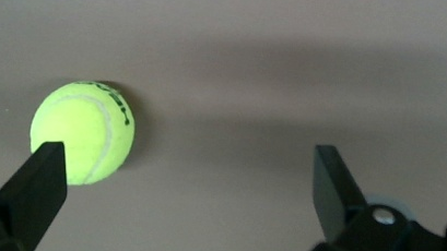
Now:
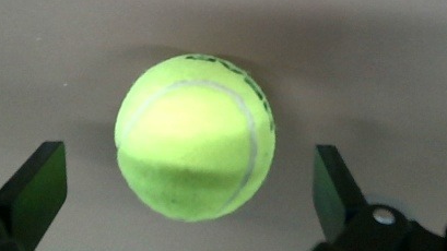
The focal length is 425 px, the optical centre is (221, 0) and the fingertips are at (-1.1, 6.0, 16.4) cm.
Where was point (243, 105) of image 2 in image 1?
[103, 108]
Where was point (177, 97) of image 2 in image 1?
[62, 105]
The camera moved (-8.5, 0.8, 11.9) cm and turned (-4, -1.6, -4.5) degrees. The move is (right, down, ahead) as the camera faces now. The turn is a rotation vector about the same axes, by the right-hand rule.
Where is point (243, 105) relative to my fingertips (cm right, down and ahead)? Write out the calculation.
Same point in image 1: (103, 108)
Lens distortion: small
Corrected for the turn = (103, 108) rotated by (4, 1.6, 4.5) degrees = (111, 67)
Parallax in x = 111 - 243 = -132 px
Pixels from centre = 111 - 221 = -110 px
Depth = (focal length * move right - pixels from centre * move ahead) / parallax = (425 * (-8.5) - (-110) * 11.9) / (-132) = (-3612.5 - (-1309)) / (-132) = -2303.5 / (-132) = 17.5 cm
Right of the camera = (x - centre x) * depth / focal length = (243 - 221) * 17.5 / 425 = 0.9 cm
Down from the camera = (y - centre y) * depth / focal length = (105 - 0) * 17.5 / 425 = 4.3 cm
Offset = (right, down, depth) - fingertips = (0.9, 4.3, 17.5) - (-1.1, 6.0, 16.4) = (2.0, -1.7, 1.1) cm
Would the fingertips close on that exact spot? maybe
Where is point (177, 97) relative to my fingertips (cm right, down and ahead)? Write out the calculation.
Same point in image 1: (62, 105)
Lens distortion: small
Corrected for the turn = (62, 105) rotated by (4, 1.6, 4.5) degrees = (71, 61)
Parallax in x = 71 - 177 = -106 px
Pixels from centre = 71 - 221 = -150 px
Depth = (focal length * move right - pixels from centre * move ahead) / parallax = (425 * (-8.5) - (-150) * 11.9) / (-106) = (-3612.5 - (-1785)) / (-106) = -1827.5 / (-106) = 17.2 cm
Right of the camera = (x - centre x) * depth / focal length = (177 - 221) * 17.2 / 425 = -1.8 cm
Down from the camera = (y - centre y) * depth / focal length = (97 - 0) * 17.2 / 425 = 3.9 cm
Offset = (right, down, depth) - fingertips = (-1.8, 3.9, 17.2) - (-1.1, 6.0, 16.4) = (-0.7, -2.1, 0.8) cm
Would the fingertips close on that exact spot? no
